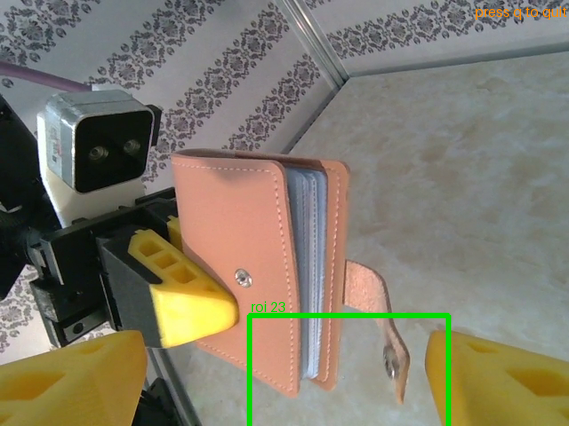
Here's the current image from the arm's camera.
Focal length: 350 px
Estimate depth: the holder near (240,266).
5.9 inches
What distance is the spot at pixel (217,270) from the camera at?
6.3 inches
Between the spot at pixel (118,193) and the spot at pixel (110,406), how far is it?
5.9 inches
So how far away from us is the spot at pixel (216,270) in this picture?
6.3 inches
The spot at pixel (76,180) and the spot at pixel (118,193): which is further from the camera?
The spot at pixel (118,193)
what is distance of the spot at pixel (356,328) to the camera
16.4 inches
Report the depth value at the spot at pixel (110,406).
3.0 inches
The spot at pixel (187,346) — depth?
23.4 inches
